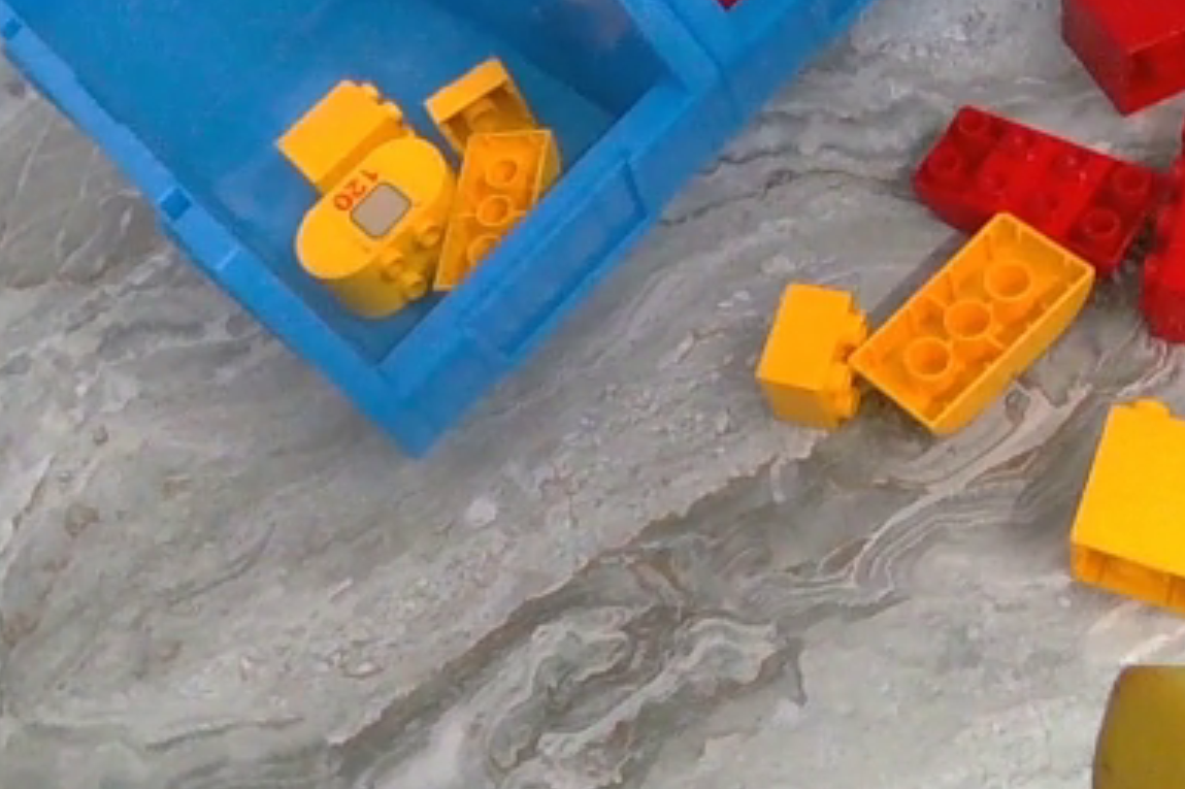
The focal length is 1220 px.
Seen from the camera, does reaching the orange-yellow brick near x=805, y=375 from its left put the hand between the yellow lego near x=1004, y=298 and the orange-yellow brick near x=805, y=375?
No

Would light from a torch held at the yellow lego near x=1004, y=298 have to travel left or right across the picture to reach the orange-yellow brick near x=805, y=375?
Left

